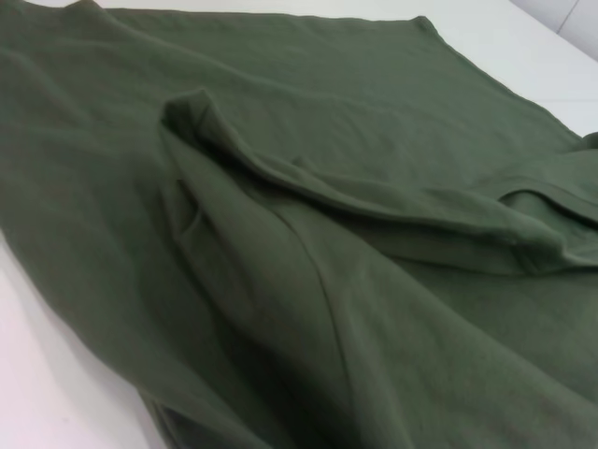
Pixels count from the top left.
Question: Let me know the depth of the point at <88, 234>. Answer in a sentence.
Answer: Relative to the camera, the point at <88, 234> sits at a depth of 10.1 in.

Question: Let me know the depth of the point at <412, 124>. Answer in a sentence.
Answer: Relative to the camera, the point at <412, 124> sits at a depth of 18.0 in.

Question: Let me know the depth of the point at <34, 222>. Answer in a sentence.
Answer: Relative to the camera, the point at <34, 222> sits at a depth of 9.8 in.

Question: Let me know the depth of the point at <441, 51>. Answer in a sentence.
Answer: Relative to the camera, the point at <441, 51> sits at a depth of 24.2 in.

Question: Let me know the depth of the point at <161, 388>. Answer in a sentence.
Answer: Relative to the camera, the point at <161, 388> sits at a depth of 8.2 in.

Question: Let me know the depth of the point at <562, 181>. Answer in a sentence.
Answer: Relative to the camera, the point at <562, 181> sits at a depth of 18.2 in.

